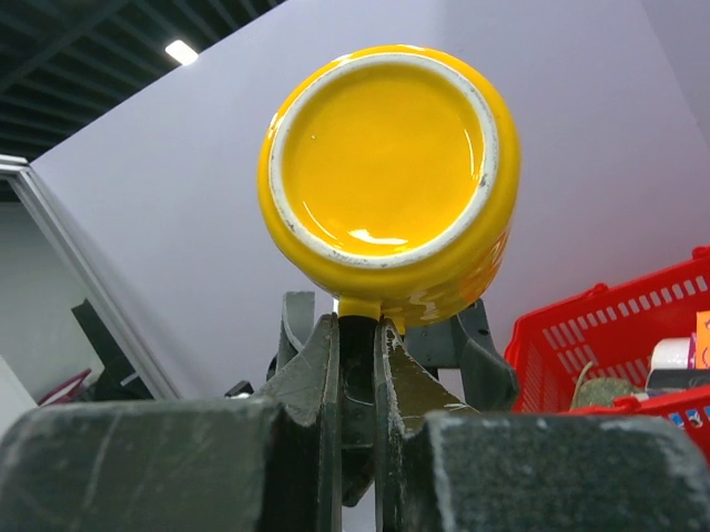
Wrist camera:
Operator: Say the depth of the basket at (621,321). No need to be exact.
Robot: Approximately 702 mm.
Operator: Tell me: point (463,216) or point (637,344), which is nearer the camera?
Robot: Point (463,216) is nearer the lens.
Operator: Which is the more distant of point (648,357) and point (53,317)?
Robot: Point (53,317) is more distant.
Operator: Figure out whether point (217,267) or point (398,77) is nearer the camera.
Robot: point (398,77)
